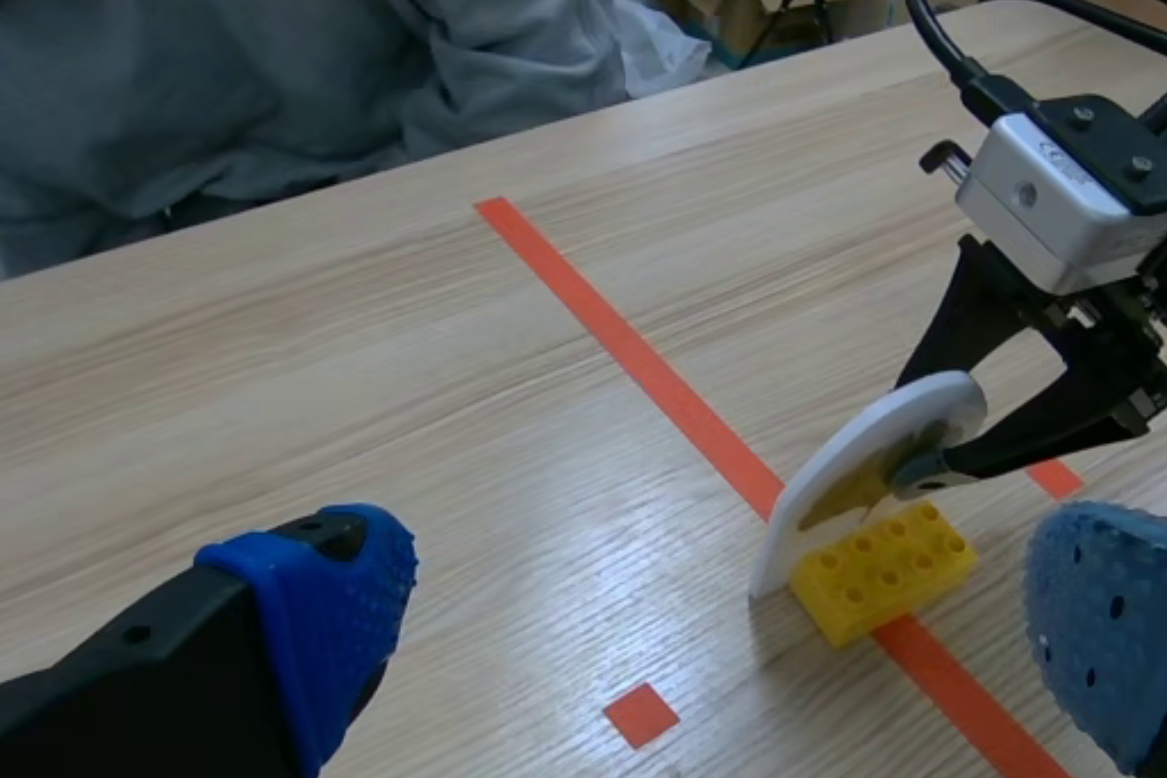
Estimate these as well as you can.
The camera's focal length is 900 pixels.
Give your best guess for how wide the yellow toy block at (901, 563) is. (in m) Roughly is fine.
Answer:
~0.04 meters
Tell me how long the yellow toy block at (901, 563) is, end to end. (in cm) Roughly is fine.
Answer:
~7 centimeters
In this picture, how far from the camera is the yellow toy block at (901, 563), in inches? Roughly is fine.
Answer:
~13 inches
